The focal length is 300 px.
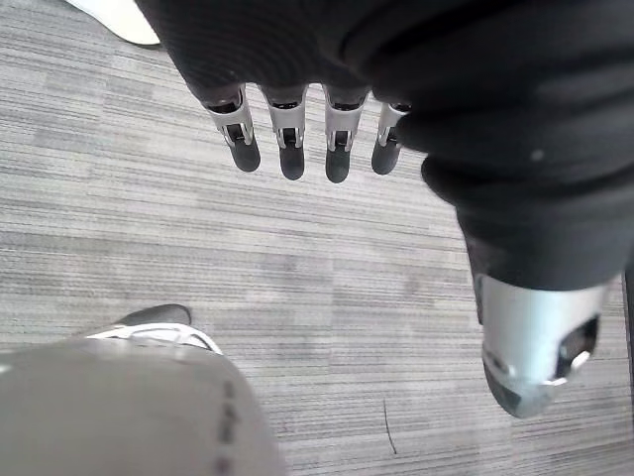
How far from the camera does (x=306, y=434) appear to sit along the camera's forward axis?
57.6cm

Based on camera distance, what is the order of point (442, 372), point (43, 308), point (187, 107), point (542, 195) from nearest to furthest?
1. point (542, 195)
2. point (43, 308)
3. point (187, 107)
4. point (442, 372)

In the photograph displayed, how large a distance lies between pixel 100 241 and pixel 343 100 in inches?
21.35

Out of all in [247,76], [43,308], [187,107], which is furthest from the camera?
[187,107]

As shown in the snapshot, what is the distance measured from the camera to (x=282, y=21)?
65 millimetres

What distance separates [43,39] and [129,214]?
339mm

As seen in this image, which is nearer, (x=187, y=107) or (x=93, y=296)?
(x=93, y=296)

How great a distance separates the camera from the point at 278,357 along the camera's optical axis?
0.572 metres

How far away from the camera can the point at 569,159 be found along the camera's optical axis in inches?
1.97

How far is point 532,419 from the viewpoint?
0.752 meters

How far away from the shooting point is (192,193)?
552 mm

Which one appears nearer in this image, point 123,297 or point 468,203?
point 468,203

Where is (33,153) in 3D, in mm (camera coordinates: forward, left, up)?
(490, 480, 154)

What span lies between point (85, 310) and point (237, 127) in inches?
20.28

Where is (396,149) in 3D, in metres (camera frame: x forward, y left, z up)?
(0.161, -0.038, 0.052)

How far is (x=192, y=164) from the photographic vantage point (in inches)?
22.05

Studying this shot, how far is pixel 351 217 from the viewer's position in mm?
647

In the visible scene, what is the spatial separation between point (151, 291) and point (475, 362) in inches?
28.05

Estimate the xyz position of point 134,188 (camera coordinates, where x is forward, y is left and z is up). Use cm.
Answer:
(52.7, 33.5, 10.2)

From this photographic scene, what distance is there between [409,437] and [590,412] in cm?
59.4

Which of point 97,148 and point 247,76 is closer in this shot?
point 247,76

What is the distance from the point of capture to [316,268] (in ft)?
2.004

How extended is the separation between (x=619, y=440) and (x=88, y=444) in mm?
1319
